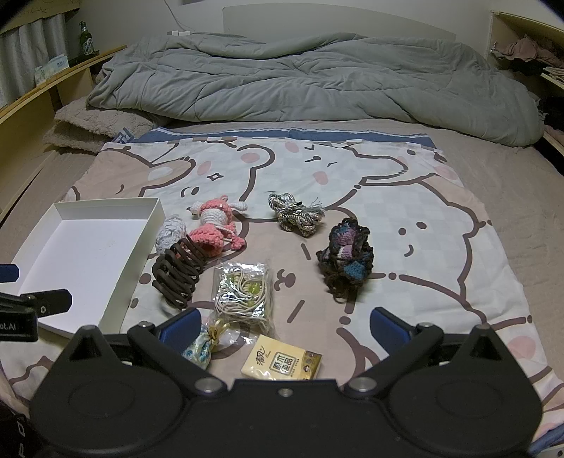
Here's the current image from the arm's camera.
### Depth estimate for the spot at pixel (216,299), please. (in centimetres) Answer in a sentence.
I'd say 31 cm.

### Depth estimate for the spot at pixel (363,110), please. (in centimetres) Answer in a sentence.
I'd say 73 cm.

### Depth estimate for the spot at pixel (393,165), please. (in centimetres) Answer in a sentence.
I'd say 54 cm.

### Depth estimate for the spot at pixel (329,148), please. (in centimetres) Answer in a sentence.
I'd say 59 cm.

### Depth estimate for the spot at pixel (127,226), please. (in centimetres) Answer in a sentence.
I'd say 43 cm.

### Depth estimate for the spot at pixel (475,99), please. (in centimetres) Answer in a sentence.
I'd say 70 cm.

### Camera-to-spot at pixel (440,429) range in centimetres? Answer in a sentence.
The camera is 4 cm from the spot at pixel (440,429).

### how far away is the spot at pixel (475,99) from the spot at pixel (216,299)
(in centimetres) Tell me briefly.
Somewhere around 109 cm.

